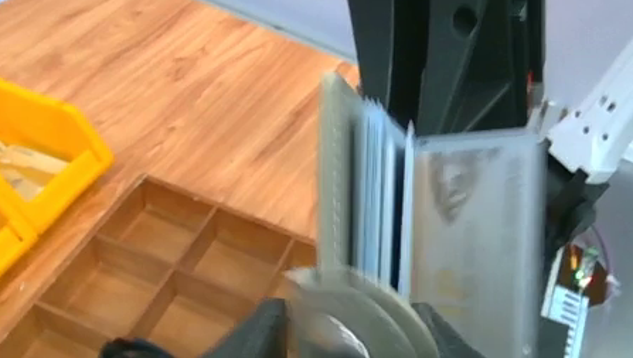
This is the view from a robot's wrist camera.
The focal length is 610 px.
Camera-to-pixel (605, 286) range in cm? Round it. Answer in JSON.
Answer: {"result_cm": 67}
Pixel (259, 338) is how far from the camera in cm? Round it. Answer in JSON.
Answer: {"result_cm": 11}
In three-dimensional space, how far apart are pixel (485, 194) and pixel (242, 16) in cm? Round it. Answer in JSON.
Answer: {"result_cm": 88}
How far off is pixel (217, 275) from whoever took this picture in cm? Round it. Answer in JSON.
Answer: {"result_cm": 60}
